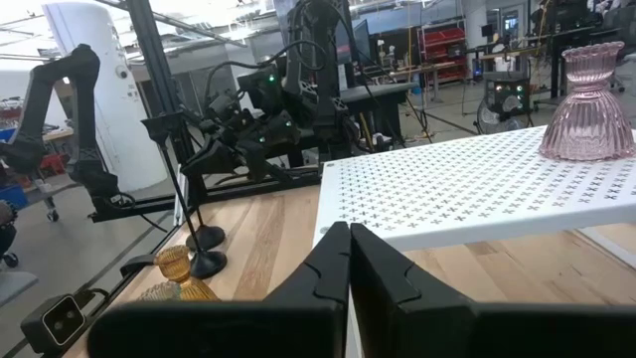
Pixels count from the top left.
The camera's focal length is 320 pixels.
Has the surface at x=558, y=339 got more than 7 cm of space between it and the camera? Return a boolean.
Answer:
false
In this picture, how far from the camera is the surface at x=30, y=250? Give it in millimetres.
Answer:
The surface at x=30, y=250 sits about 3102 mm away.
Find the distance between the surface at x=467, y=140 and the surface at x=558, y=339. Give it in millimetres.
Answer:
About 397 mm, straight-line.
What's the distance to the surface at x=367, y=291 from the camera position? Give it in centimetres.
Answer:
I'd say 7.7 cm.
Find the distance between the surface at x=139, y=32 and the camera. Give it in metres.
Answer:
Depth: 0.680 m.
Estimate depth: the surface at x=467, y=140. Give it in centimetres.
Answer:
Looks like 39.5 cm.
